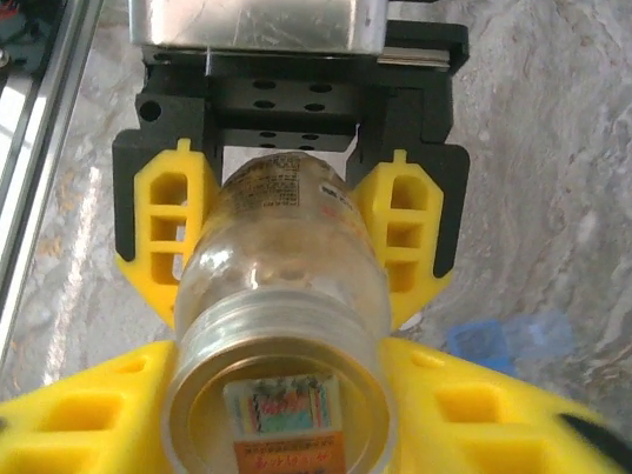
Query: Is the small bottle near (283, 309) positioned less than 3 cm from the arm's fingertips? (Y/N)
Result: Y.
